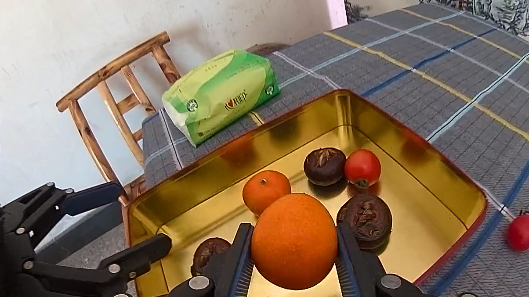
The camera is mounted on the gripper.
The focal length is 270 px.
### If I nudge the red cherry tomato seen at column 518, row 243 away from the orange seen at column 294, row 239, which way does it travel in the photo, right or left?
right

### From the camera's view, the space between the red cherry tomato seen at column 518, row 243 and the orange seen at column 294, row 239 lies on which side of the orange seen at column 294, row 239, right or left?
right

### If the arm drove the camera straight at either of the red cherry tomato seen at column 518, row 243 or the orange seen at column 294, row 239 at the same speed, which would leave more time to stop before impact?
the red cherry tomato

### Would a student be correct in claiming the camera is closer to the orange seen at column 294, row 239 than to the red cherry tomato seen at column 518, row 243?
yes

